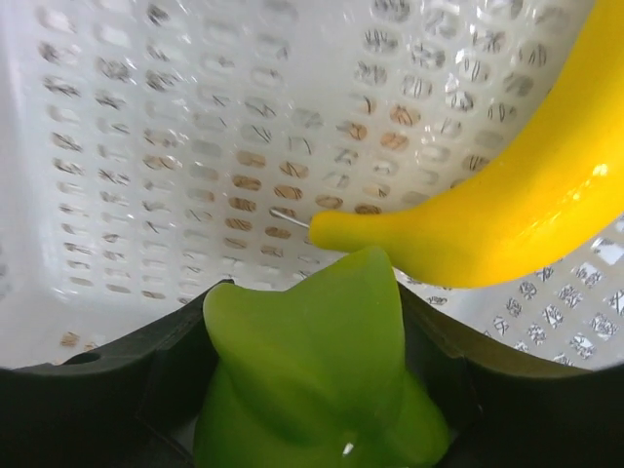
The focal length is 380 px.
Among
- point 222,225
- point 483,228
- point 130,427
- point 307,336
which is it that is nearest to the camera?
point 130,427

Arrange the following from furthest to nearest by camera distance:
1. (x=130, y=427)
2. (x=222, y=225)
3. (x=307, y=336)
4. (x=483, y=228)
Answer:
(x=222, y=225), (x=483, y=228), (x=307, y=336), (x=130, y=427)

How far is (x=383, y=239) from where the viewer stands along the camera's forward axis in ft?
0.442

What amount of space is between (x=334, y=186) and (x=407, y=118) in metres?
0.035

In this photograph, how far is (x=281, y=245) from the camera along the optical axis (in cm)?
15.8

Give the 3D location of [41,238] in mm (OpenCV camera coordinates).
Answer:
(-109, 0, 152)

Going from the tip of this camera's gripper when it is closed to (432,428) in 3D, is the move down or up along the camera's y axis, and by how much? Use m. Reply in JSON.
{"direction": "down", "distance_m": 0.021}

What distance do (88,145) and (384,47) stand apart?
10.6 cm

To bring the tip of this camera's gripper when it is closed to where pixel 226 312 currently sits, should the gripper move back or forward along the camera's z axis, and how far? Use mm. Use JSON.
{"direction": "back", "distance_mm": 48}

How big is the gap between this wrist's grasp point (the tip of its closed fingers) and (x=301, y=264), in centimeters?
1.7

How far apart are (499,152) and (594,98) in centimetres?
4.0

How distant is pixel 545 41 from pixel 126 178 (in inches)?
5.79

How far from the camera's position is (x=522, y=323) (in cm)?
16.1

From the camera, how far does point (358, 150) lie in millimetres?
136

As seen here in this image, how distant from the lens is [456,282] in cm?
12.9

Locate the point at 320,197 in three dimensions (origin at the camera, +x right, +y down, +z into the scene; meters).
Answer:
(0.003, -0.016, 0.146)

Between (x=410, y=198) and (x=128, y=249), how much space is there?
0.381 feet

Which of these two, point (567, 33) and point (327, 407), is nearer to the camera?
point (327, 407)

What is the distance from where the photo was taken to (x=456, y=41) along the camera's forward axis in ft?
0.381

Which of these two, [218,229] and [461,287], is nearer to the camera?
[461,287]

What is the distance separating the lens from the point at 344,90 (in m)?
0.124

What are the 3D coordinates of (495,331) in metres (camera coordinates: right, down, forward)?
(0.082, 0.041, 0.170)

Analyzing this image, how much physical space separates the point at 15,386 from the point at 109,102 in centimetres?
10.8

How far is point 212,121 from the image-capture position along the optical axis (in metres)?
0.129

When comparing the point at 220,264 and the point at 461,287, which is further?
the point at 220,264

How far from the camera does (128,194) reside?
0.144 m

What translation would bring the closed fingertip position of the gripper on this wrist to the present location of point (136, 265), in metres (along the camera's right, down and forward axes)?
(-0.074, -0.007, 0.014)
